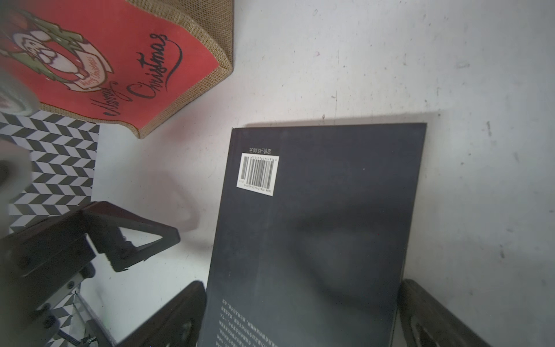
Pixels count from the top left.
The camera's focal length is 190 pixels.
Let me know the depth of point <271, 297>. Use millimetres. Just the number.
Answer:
120
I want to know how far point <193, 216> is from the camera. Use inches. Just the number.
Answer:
8.3
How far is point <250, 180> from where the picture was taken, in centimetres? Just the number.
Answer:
14.5
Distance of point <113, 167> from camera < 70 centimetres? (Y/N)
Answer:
Y
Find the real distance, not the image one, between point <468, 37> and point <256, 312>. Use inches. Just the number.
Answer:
7.0
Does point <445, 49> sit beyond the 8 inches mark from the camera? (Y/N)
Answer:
N
